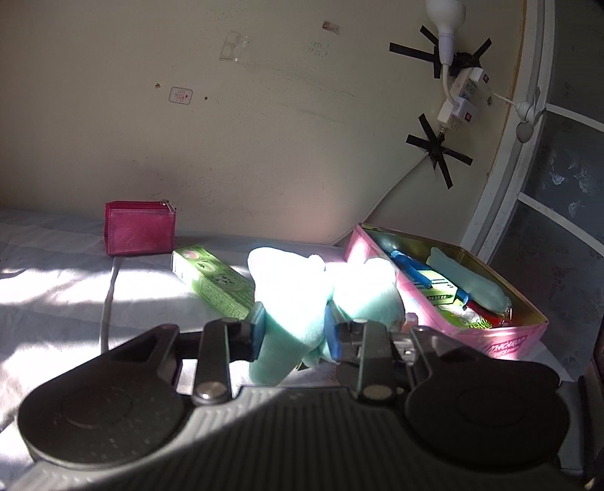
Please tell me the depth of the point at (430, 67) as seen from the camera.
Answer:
It's roughly 17.1 inches from the lens.
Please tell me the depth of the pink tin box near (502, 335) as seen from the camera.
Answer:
It's roughly 10.7 inches from the lens.
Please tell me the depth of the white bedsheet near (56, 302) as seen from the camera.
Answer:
It's roughly 8.4 inches from the lens.
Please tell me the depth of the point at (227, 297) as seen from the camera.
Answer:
It's roughly 10.9 inches from the lens.
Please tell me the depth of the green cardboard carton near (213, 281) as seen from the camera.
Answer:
It's roughly 11.4 inches from the lens.
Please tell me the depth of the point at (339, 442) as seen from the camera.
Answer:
It's roughly 1.7 inches from the lens.
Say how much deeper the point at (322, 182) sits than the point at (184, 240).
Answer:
That's about 3.1 inches.
